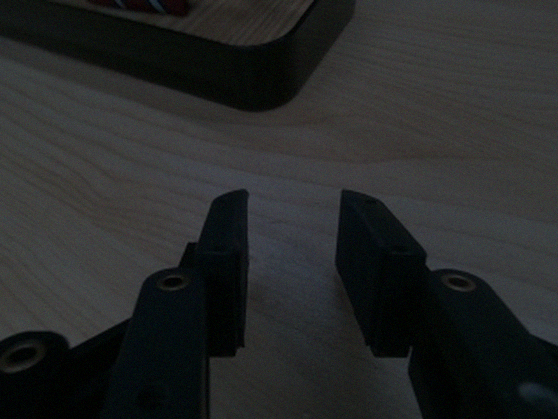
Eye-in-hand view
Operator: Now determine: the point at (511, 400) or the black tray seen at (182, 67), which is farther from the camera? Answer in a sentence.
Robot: Out of the point at (511, 400) and the black tray seen at (182, 67), the one further from the camera is the black tray seen at (182, 67).
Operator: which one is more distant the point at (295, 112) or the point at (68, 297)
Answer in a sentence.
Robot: For the point at (295, 112) versus the point at (68, 297), the deeper object is the point at (295, 112).
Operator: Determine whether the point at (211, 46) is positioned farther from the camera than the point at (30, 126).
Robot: no
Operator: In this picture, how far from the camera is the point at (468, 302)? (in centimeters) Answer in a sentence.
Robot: Measured from the camera, the point at (468, 302) is 6.4 cm away.
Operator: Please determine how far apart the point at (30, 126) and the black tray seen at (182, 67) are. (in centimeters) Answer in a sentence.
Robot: Between the point at (30, 126) and the black tray seen at (182, 67), the distance is 7.5 cm.
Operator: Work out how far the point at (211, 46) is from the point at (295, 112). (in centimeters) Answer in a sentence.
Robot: The estimated distance from the point at (295, 112) to the point at (211, 46) is 4.1 cm.
